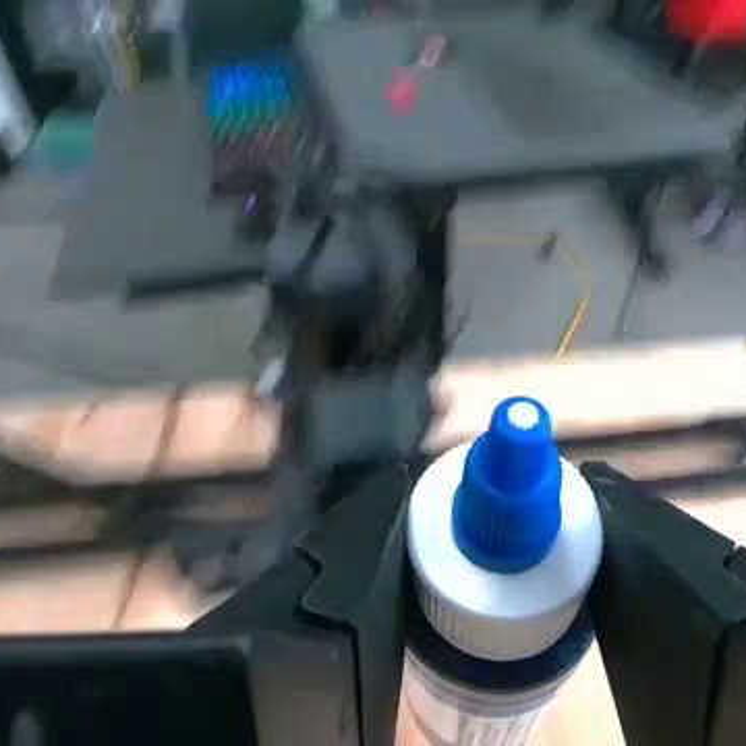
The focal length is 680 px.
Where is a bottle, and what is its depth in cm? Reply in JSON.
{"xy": [502, 543], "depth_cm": 8.3}
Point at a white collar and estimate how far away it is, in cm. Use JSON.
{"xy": [446, 558], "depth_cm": 8.8}
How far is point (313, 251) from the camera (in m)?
0.312
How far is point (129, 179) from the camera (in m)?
0.900
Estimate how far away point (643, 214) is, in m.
2.475
